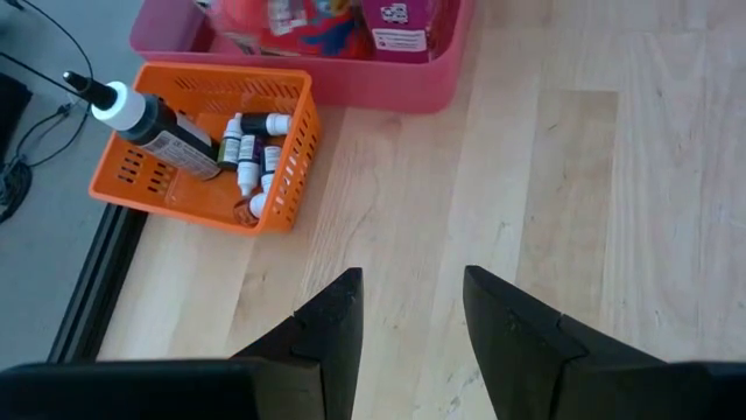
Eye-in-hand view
Which side border of the image, left or right, has more space between it and the white cap near (120, 117)? Return JSON. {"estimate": "right"}
With the gripper at the image centre, which of its sides is less likely to bump the orange tray near (208, 91), left or right? Return JSON. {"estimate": "right"}
